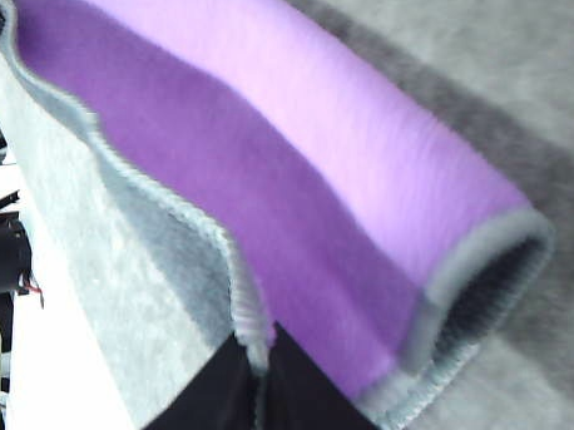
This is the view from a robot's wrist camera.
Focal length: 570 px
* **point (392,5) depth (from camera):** 5.5 inches
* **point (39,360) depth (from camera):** 20.9 inches
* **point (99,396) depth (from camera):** 15.0 inches
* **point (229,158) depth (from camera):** 6.8 inches
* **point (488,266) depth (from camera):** 4.8 inches
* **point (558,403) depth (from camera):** 4.6 inches
